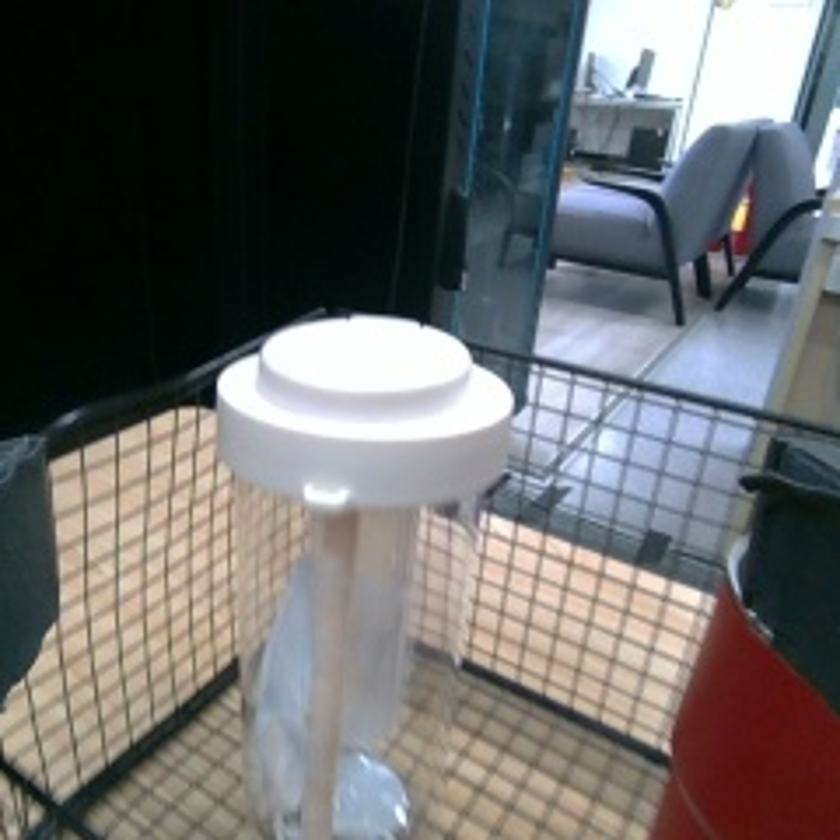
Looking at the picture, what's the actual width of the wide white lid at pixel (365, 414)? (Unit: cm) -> 7.6 cm
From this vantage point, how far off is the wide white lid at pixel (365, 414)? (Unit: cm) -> 18.7 cm
